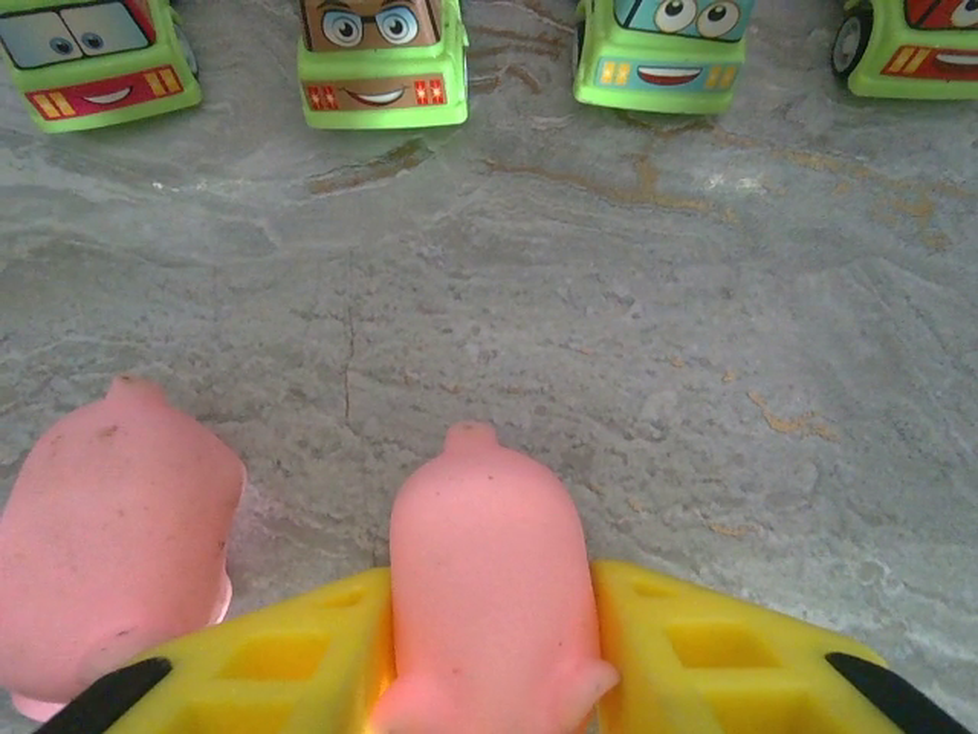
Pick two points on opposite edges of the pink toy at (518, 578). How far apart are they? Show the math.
True size ~ 2.6 cm
Opposite edges: (391, 578), (590, 578)
Size in pixels = 590 - 391 = 199 px
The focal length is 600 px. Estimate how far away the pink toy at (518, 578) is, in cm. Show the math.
Depth = focal length * true size / size in pixels = 600 * 2.6 / 199 = 7.8 cm
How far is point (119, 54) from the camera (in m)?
0.10
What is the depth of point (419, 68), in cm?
9.9
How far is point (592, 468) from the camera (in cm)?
10.2
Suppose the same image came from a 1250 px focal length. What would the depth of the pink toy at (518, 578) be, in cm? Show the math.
Depth = focal length * true size / size in pixels = 1250 * 2.6 / 199 = 16.3 cm
